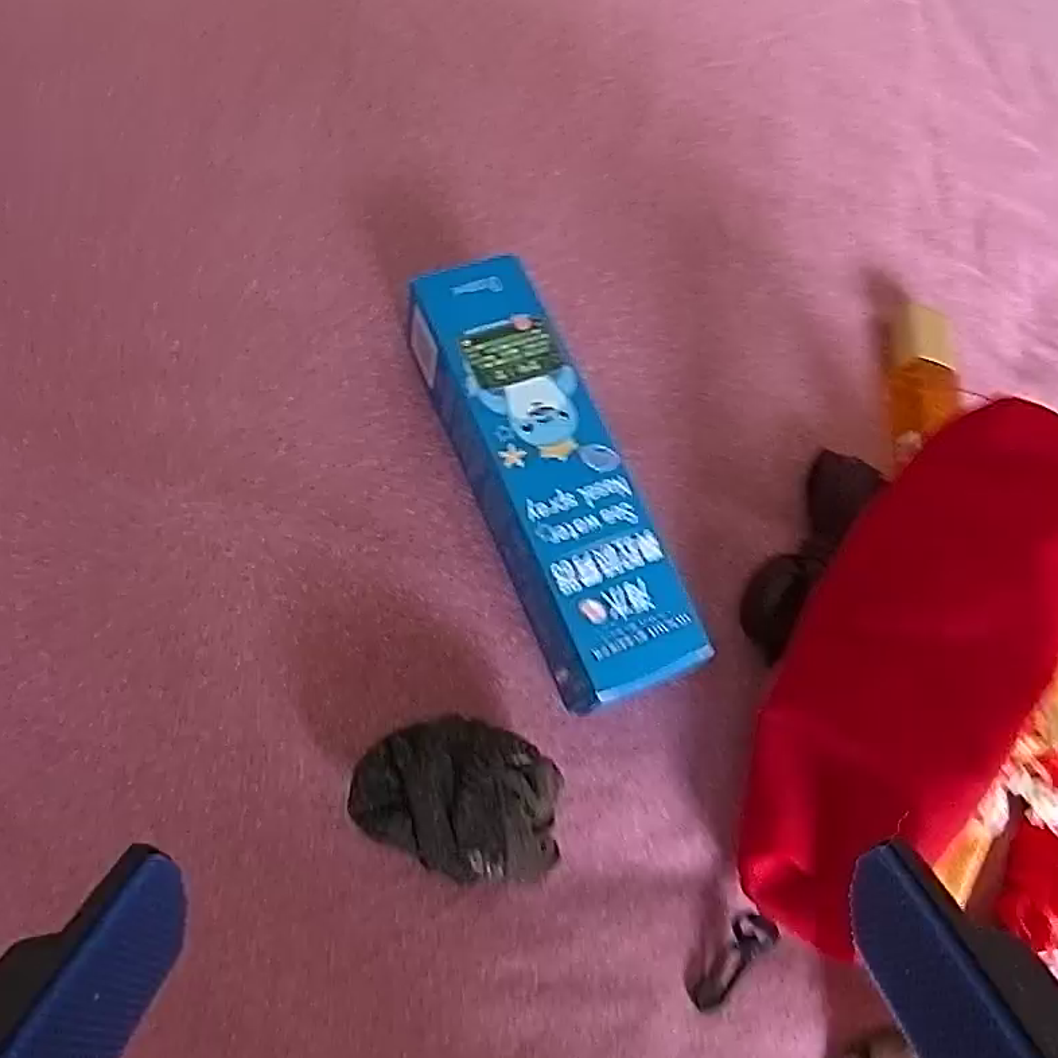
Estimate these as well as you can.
**To tow the red zip pouch toward the nearer side edge of the picture, do you pull it left?**
No.

**If a pointer moved straight across the picture from left to right, would it pass the dark sock wad before the red zip pouch?**
Yes.

